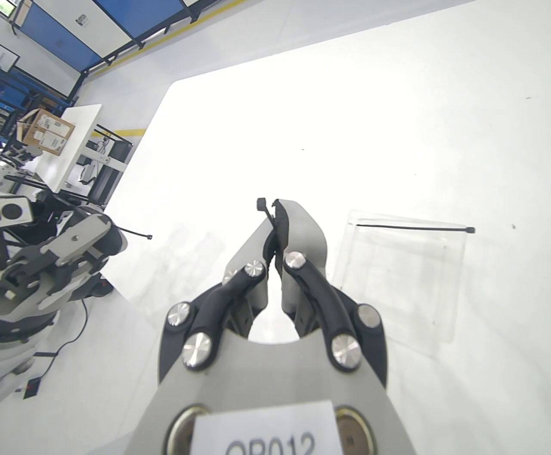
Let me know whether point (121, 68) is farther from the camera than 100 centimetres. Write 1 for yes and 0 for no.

1

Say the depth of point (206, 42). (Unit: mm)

1890 millimetres.

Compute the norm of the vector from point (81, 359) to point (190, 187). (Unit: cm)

181.1 centimetres.

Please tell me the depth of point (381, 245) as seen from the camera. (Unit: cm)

21.9 centimetres.

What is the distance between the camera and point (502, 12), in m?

0.233 metres.

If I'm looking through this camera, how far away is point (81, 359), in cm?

128.6 centimetres.

